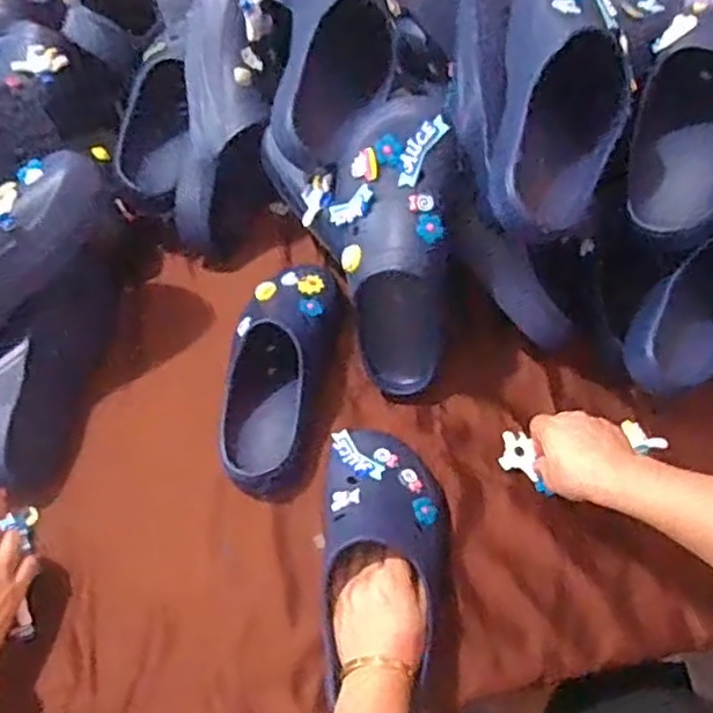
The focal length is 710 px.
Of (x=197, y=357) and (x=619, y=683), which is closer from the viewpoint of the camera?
(x=619, y=683)

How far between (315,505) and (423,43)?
0.51m

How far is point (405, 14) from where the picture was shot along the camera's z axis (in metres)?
0.80

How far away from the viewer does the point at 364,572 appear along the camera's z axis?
57.4cm

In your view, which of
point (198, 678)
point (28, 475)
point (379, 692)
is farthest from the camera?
point (28, 475)

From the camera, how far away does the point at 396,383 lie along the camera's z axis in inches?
29.65

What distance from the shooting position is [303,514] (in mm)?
681

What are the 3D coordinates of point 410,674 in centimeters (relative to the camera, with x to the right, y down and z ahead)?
(4.2, 24.4, 52.7)

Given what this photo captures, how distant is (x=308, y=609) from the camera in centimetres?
63.2

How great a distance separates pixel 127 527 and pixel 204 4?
22.03 inches

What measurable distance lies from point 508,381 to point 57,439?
468mm

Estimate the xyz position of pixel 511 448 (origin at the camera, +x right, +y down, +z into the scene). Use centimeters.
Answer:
(15.6, 9.3, 70.0)

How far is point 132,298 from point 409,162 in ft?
1.27

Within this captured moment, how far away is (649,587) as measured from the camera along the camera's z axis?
0.60m

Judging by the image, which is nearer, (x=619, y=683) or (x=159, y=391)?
(x=619, y=683)

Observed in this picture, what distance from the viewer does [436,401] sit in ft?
2.45

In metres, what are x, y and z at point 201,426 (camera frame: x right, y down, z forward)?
(-0.160, 0.076, 0.762)

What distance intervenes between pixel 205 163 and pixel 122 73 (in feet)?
0.57

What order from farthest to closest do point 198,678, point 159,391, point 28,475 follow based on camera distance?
point 159,391 → point 28,475 → point 198,678

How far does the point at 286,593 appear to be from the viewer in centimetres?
64.2

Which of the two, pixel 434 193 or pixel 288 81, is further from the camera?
pixel 288 81

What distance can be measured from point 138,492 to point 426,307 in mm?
345

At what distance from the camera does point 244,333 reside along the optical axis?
2.399 ft
